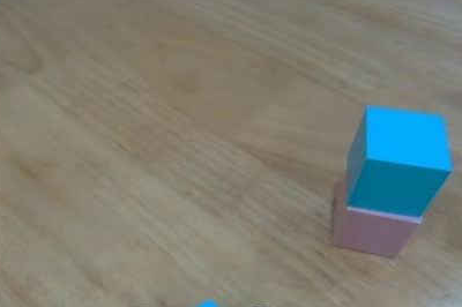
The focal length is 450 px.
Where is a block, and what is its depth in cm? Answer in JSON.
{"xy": [399, 162], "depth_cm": 16.7}
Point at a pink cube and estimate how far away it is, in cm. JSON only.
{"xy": [365, 231], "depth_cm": 19.9}
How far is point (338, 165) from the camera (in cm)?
24.5
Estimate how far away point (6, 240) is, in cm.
22.5
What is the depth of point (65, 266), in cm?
21.5
